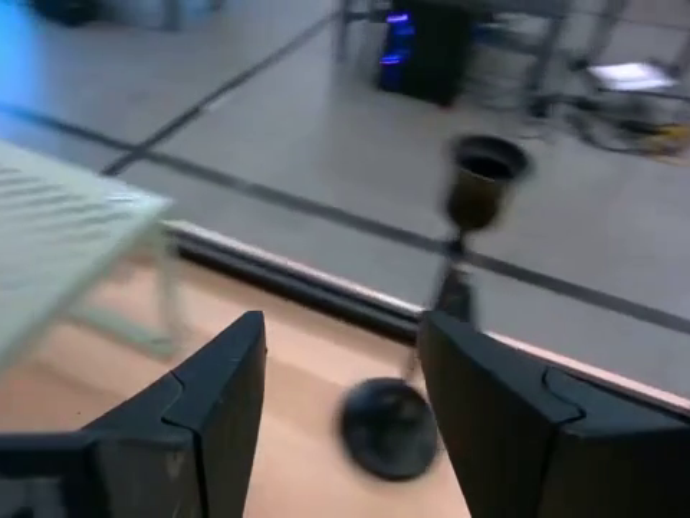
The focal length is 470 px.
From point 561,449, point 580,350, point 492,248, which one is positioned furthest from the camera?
point 492,248

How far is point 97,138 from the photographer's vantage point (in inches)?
78.98

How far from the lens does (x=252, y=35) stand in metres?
3.046

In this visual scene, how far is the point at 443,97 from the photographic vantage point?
8.364 feet

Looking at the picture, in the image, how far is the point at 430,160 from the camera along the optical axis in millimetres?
2169

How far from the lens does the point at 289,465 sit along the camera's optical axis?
0.287m

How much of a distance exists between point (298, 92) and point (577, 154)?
1.450 metres

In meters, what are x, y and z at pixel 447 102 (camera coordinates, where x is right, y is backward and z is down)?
(0.551, -2.572, -0.846)

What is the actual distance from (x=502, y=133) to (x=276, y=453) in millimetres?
2427

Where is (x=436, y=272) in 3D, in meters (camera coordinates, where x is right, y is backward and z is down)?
(0.310, -1.640, 0.046)

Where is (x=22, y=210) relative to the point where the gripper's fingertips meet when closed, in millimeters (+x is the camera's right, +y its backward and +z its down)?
(-164, -111, -42)

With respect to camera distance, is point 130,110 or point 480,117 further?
point 480,117

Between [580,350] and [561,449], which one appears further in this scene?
[580,350]

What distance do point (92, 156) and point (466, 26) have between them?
1.844 metres

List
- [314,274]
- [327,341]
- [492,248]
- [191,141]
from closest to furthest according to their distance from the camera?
1. [327,341]
2. [314,274]
3. [492,248]
4. [191,141]

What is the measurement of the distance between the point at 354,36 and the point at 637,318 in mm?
2369

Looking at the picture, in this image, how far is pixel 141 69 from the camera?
2.539m

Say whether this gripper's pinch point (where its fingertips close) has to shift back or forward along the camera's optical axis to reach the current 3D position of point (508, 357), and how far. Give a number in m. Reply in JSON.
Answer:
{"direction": "back", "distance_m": 0.028}

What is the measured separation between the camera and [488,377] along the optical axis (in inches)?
2.99

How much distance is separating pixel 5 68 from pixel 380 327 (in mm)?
2991

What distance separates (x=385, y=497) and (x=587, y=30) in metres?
3.666

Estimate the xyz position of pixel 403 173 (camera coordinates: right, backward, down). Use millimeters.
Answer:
(249, -2063, -374)

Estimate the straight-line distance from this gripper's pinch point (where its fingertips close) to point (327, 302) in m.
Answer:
0.264

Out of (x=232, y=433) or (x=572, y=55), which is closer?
(x=232, y=433)

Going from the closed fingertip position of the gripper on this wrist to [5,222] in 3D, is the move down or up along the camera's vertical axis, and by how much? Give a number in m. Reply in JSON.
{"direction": "up", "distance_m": 0.036}

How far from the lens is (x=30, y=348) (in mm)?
180

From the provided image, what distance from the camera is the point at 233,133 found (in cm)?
215.3
